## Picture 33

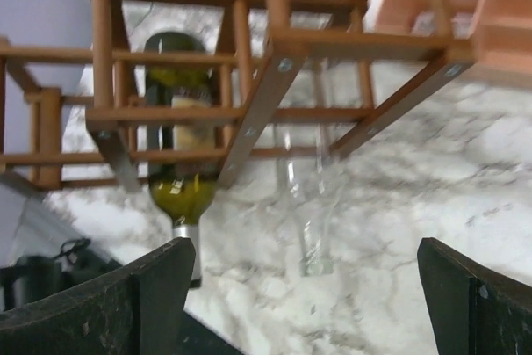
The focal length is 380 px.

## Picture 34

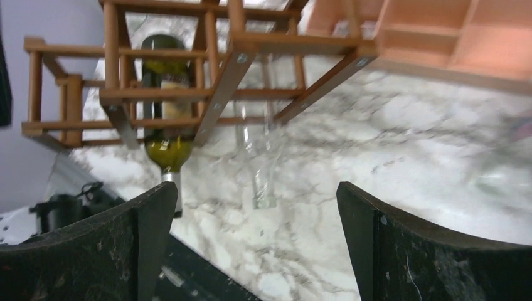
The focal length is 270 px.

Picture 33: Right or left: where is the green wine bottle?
Left
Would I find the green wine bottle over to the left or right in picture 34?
Left
